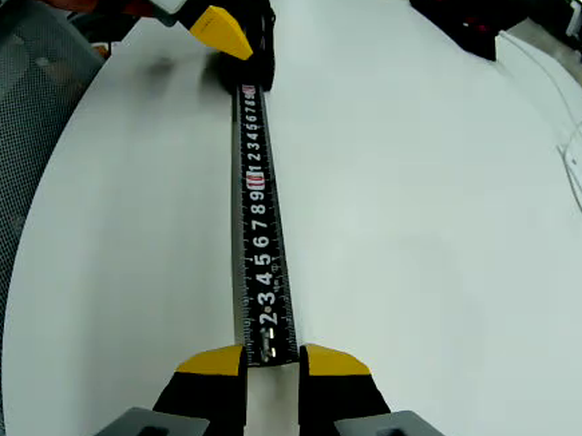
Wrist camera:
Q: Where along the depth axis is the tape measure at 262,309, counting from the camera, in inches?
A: It's 4.7 in away.
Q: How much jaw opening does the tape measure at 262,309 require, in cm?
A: 2.5 cm, roughly.
